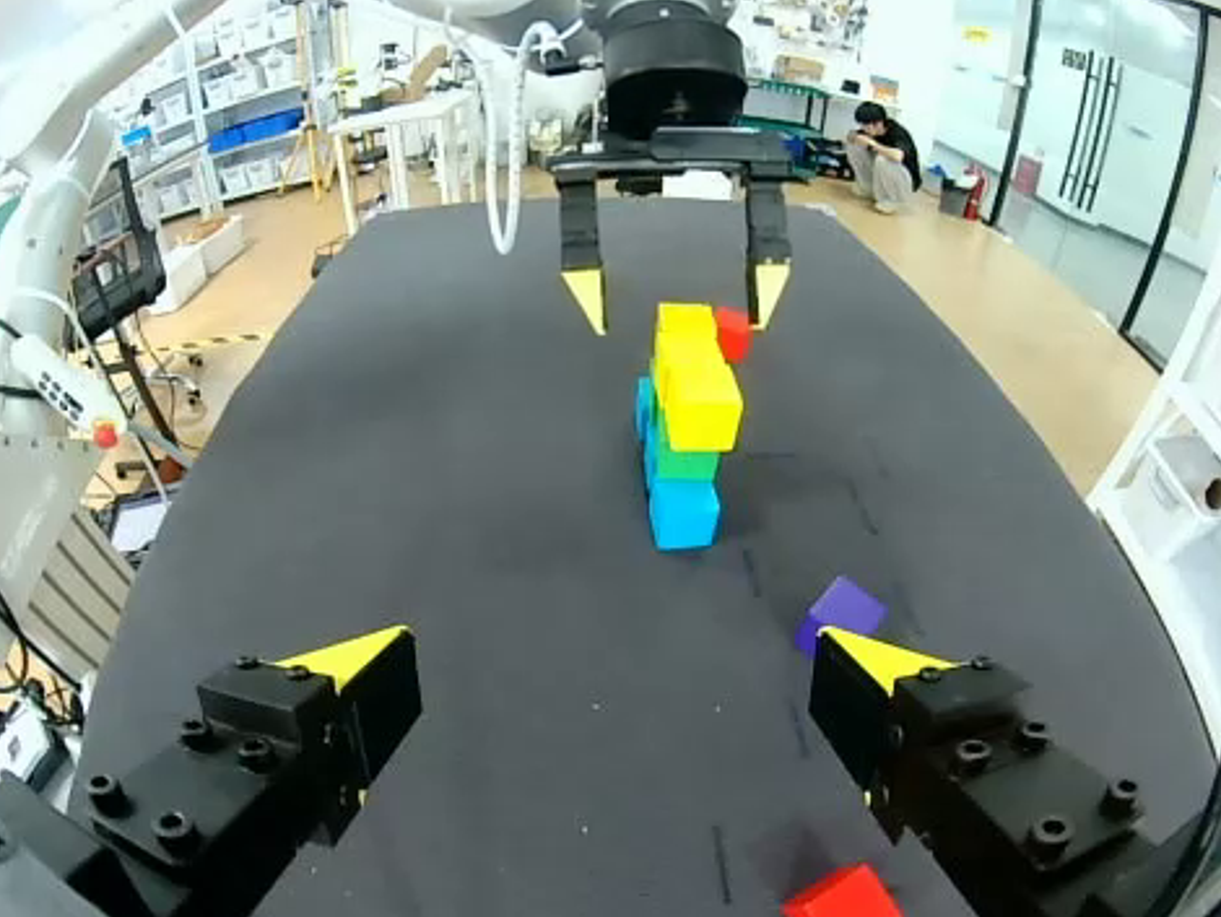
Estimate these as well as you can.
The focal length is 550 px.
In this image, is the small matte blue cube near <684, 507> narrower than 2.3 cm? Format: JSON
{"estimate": false}

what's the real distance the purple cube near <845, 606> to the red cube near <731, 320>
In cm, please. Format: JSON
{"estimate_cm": 25.5}

